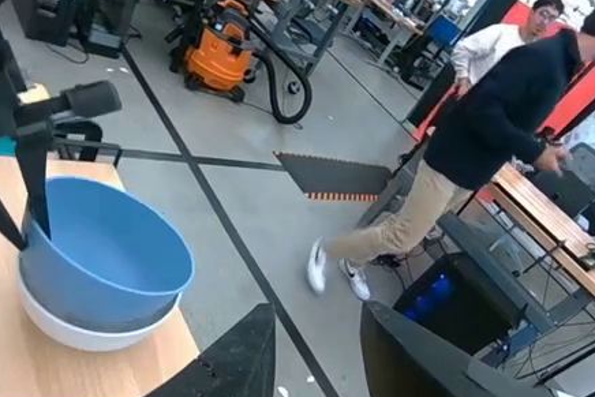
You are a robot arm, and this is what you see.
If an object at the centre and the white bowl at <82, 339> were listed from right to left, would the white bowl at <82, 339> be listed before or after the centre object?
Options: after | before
after

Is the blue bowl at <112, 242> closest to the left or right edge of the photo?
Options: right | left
left

